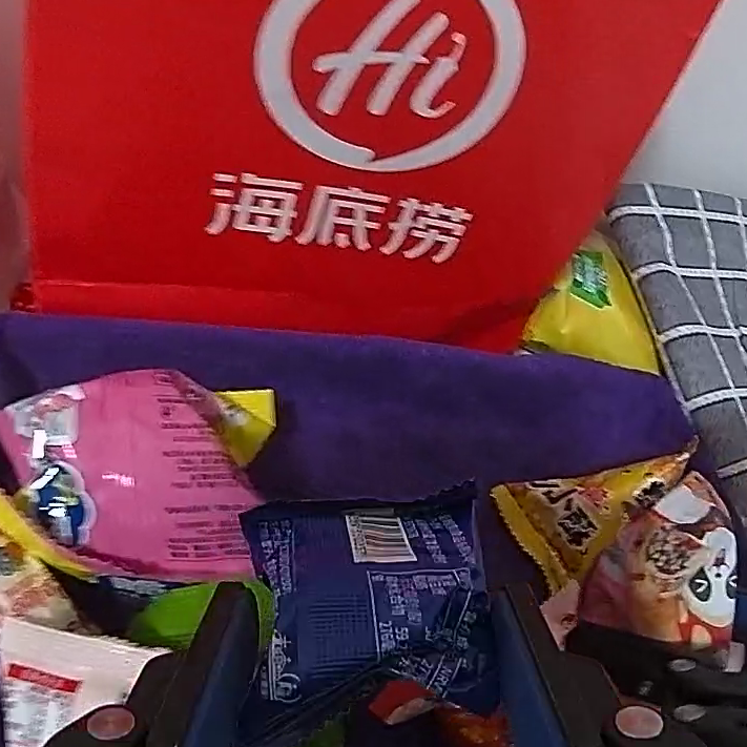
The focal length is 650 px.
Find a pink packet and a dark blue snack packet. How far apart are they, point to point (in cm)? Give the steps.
Pink packet: at (123, 471), depth ≈ 16.7 cm
Dark blue snack packet: at (380, 595), depth ≈ 11.1 cm
Difference in the image plane ≈ 7.1 cm
Depth difference = 16.7 - 11.1 = 5.6 cm
Straight-line distance = √(difference in the image plane² + depth difference²) = √(7.1² + 5.6²) = 9.0 cm
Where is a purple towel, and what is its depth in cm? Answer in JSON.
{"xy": [374, 414], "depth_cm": 28.0}
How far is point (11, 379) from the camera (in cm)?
21.0
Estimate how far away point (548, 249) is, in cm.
25.8
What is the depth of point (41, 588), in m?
0.169
